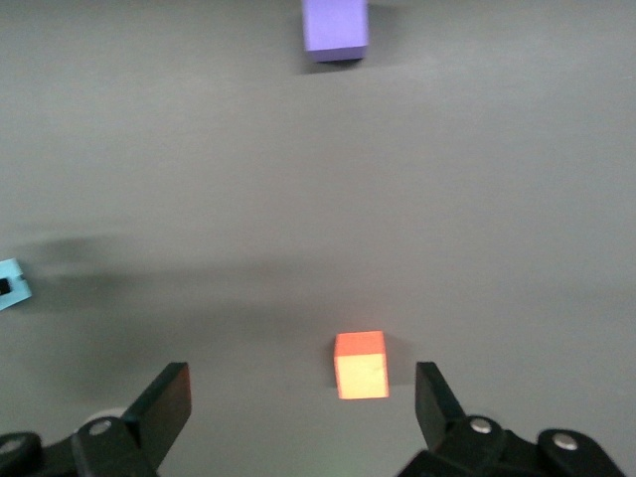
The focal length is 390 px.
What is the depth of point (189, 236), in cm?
52.2
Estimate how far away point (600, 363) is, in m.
0.515
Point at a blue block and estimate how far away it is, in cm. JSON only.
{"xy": [14, 288], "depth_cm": 55.1}
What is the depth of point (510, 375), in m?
0.531
